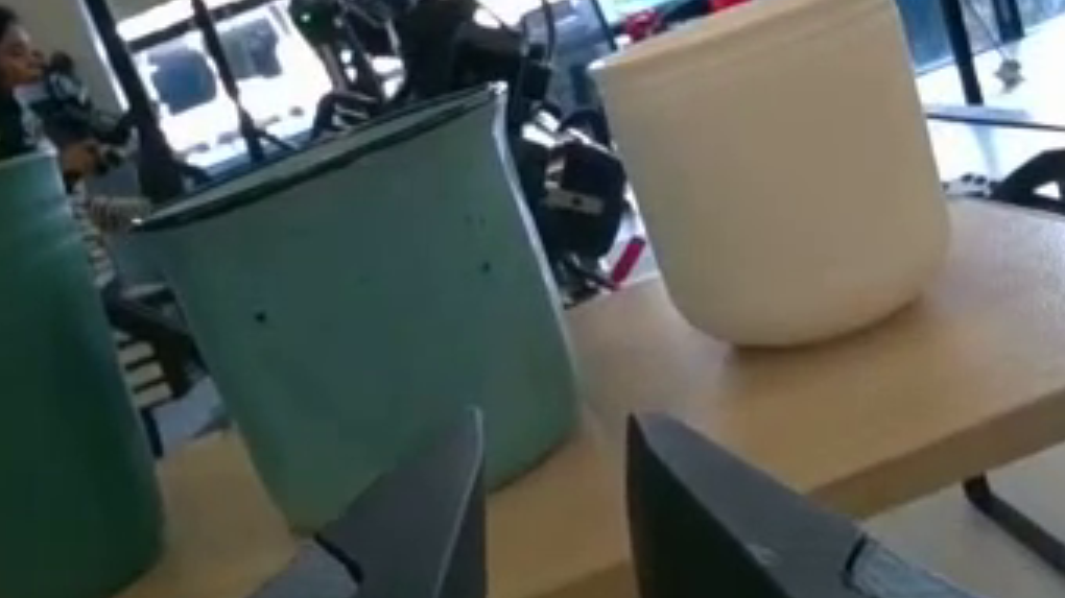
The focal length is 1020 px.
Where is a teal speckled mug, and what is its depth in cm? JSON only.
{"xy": [352, 261], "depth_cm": 24.3}
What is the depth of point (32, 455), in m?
0.27
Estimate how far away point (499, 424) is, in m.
0.26
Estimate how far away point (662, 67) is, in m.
0.26
